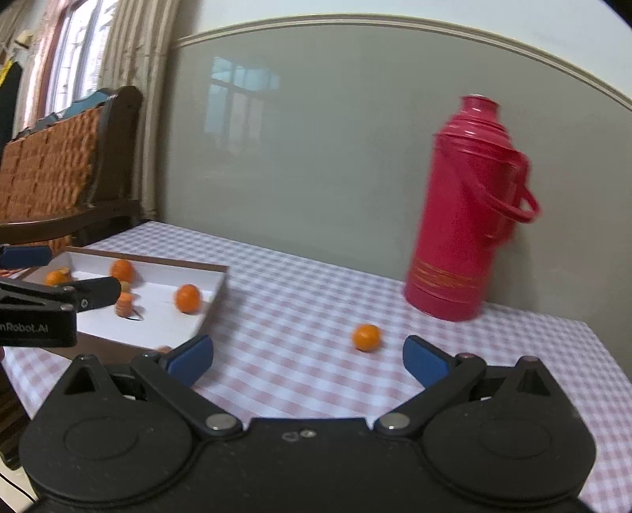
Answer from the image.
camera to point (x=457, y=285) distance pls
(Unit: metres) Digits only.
0.417
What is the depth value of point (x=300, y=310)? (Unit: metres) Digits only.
0.421
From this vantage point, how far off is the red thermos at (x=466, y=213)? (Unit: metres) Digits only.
0.381
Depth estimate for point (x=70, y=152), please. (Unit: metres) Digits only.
0.609
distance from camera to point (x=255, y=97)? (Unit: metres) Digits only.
0.592
